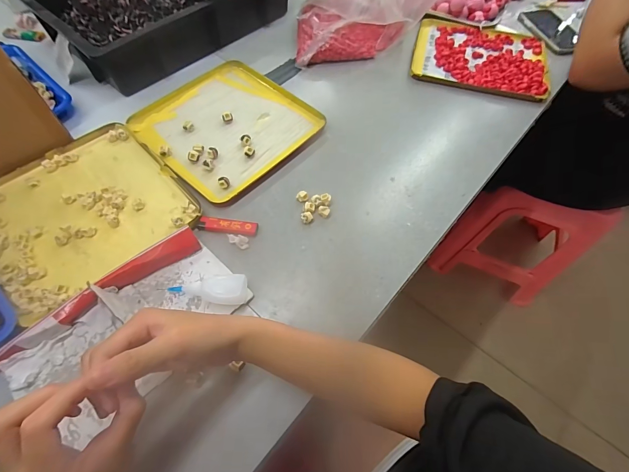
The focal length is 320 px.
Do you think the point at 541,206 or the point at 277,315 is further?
the point at 541,206

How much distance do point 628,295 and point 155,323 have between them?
186.9cm

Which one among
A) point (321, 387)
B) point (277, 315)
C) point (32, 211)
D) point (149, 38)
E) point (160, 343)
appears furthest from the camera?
point (149, 38)

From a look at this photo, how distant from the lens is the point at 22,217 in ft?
1.34

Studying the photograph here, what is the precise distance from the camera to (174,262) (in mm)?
393

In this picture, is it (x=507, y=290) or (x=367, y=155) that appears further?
(x=507, y=290)

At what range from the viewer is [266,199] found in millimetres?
453

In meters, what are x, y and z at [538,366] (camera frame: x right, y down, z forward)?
(0.759, 0.444, 1.110)

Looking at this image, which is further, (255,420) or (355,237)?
(355,237)

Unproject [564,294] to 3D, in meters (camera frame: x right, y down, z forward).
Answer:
(0.837, 0.197, 1.099)

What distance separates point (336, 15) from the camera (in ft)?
1.98

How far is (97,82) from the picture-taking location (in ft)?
1.79

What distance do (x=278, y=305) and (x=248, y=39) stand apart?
56.5cm

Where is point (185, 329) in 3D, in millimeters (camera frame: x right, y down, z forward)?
(-101, 73, 247)

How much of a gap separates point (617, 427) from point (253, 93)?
137.6 cm

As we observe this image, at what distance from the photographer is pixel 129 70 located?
1.699 feet

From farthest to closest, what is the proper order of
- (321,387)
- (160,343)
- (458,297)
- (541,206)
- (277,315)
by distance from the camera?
(458,297) > (541,206) > (277,315) > (321,387) > (160,343)

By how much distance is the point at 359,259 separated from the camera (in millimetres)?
409

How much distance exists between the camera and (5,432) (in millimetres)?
183

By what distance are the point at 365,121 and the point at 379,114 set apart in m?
0.04

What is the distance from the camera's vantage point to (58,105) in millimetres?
489

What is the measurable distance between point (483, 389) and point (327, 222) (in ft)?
0.82

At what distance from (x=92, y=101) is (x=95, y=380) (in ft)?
1.66
